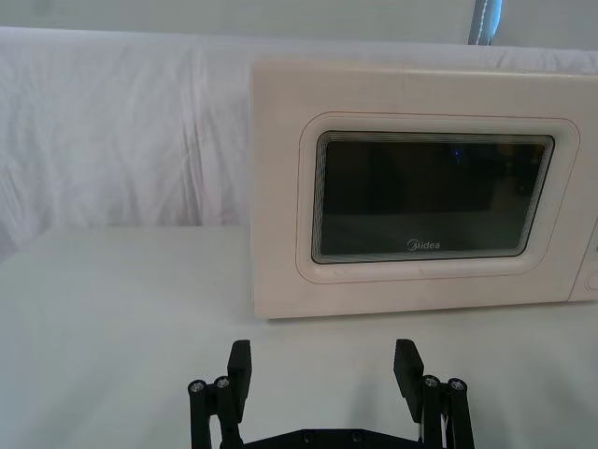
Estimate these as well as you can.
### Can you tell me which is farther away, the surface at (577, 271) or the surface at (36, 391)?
surface at (577, 271)

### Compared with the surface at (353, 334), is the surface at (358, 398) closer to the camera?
yes

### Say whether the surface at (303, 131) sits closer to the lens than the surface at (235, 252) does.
yes

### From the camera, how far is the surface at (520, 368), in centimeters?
33.3

